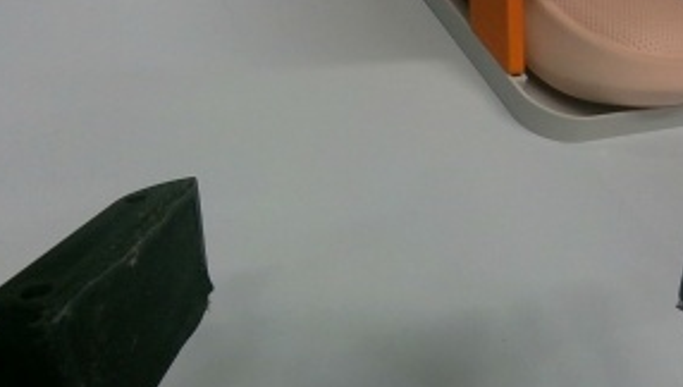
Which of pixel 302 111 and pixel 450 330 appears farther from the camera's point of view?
pixel 302 111

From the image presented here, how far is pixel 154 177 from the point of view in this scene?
0.173 m

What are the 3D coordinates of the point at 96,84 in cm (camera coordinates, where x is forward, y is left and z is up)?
(20.4, 9.1, 4.1)

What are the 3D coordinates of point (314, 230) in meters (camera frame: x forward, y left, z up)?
(0.162, 0.008, -0.011)

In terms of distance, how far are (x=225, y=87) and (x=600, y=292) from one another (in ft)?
0.504

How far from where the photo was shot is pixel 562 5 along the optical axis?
0.198 meters

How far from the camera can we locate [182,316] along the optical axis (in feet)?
0.286

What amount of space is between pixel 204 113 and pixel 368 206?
0.073m

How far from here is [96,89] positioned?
0.202 meters

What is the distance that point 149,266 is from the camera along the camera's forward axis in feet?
0.254

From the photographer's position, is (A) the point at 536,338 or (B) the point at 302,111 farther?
(B) the point at 302,111

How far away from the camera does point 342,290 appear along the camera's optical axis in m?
0.148

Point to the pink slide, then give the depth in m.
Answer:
(593, 17), 0.192 m

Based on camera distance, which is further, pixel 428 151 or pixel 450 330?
pixel 428 151

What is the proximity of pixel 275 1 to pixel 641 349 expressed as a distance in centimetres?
21.6

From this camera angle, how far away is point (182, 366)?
13.2cm

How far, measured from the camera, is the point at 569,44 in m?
0.189

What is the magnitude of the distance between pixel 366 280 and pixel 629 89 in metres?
0.124
